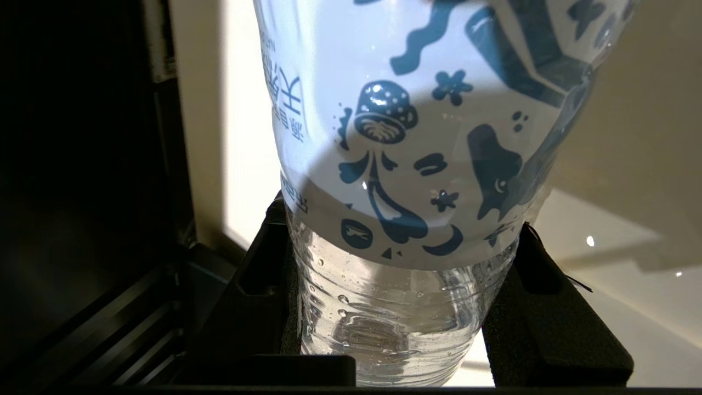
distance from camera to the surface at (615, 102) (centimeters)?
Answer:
Maybe 11.5 cm.
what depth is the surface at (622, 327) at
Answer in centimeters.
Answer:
Approximately 15.8 cm.
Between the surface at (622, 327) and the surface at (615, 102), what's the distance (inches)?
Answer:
About 4.1 in, straight-line.
